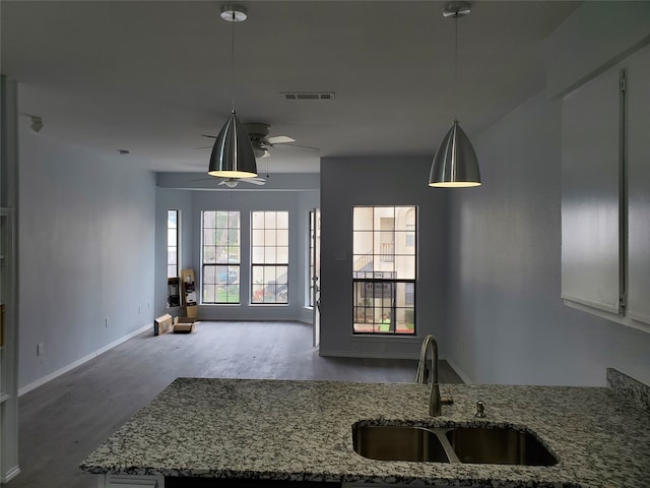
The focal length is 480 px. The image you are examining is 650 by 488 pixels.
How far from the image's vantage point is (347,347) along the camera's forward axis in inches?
265

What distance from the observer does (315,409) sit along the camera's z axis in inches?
78.4

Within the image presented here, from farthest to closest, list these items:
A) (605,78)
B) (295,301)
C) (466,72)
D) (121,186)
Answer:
(295,301) → (121,186) → (466,72) → (605,78)

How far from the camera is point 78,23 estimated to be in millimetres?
2467

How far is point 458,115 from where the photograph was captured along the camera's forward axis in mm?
4301

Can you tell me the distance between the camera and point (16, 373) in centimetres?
330

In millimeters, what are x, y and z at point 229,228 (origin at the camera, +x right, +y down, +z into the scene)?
(-1939, -318, 9719)

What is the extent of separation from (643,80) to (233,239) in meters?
8.65

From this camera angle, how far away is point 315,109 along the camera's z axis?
4121 millimetres

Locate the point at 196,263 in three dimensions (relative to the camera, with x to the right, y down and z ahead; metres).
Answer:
(-2.58, 0.40, 9.66)

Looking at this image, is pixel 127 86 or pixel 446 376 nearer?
pixel 127 86

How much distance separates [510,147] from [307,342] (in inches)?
182

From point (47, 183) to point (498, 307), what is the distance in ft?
16.4

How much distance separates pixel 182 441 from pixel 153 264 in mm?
7534

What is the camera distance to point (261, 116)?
439 cm

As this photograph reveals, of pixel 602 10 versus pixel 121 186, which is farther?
pixel 121 186

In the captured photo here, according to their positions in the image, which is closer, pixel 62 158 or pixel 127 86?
pixel 127 86

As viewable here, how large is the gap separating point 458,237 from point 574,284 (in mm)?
3896

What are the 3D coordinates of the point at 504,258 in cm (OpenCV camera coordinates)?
(156, 13, 419)

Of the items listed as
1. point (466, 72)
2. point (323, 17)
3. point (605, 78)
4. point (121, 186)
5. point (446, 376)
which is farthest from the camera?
point (121, 186)

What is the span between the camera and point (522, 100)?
12.4 feet

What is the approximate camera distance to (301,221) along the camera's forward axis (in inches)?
376

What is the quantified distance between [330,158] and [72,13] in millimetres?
4493
